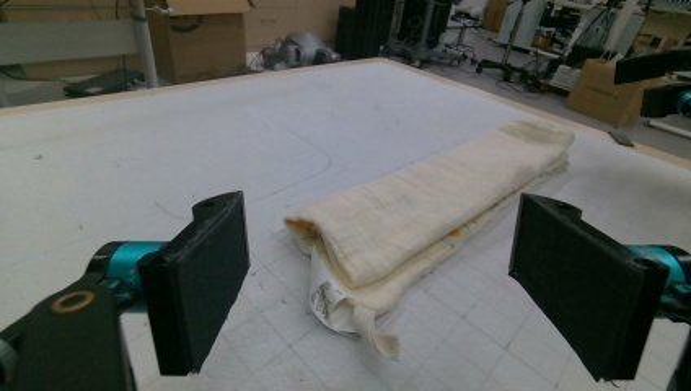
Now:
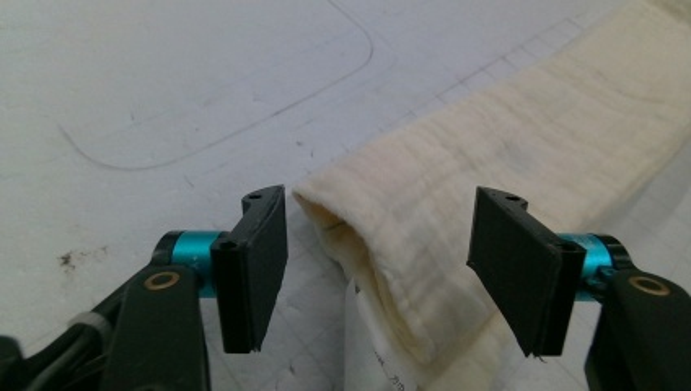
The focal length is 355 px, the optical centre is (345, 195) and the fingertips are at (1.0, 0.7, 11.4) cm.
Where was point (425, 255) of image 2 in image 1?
[352, 239]
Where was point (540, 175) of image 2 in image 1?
[420, 208]
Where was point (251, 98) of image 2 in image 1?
[259, 187]
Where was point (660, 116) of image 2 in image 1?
[490, 179]
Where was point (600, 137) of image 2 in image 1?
[456, 190]
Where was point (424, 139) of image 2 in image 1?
[355, 194]
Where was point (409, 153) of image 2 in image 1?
[346, 199]
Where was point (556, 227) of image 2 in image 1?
[426, 228]
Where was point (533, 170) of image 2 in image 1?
[417, 206]
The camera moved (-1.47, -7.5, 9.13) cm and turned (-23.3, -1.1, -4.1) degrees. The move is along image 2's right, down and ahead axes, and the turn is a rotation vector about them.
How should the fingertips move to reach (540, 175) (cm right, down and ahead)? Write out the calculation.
In image 1: (420, 208)
Lens distortion: small
With the camera's turn undone = (420, 208) rotated by (23.3, 1.1, 4.1) degrees = (437, 63)
Parallax in y = 63 - 175 = -112 px
Pixels from centre = 63 - 195 = -132 px
Depth = (focal length * move down - pixels from centre * move ahead) / parallax = (355 * (-7.5) - (-132) * 9.13) / (-112) = (-2662.5 - (-1205.16)) / (-112) = -1457.34 / (-112) = 13.0 cm
Right of the camera = (x - centre x) * depth / focal length = (540 - 345) * 13.0 / 355 = 7.1 cm
Down from the camera = (y - centre y) * depth / focal length = (175 - 195) * 13.0 / 355 = -0.7 cm
From the fingertips = (right, down, depth) - fingertips = (7.1, -0.7, 13.0) - (1.0, 0.7, 11.4) = (6.1, -1.4, 1.6) cm
Between the fingers? no
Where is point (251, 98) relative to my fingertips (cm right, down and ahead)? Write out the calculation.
In image 1: (259, 187)
Lens distortion: small
With the camera's turn undone = (259, 187) rotated by (23.3, 1.1, 4.1) degrees = (264, 26)
Parallax in y = 26 - 98 = -72 px
Pixels from centre = 26 - 195 = -169 px
Depth = (focal length * move down - pixels from centre * move ahead) / parallax = (355 * (-7.5) - (-169) * 9.13) / (-72) = (-2662.5 - (-1542.97)) / (-72) = -1119.53 / (-72) = 15.5 cm
Right of the camera = (x - centre x) * depth / focal length = (251 - 345) * 15.5 / 355 = -4.1 cm
Down from the camera = (y - centre y) * depth / focal length = (98 - 195) * 15.5 / 355 = -4.2 cm
From the fingertips = (right, down, depth) - fingertips = (-4.1, -4.2, 15.5) - (1.0, 0.7, 11.4) = (-5.1, -4.9, 4.1) cm
Between the fingers? no
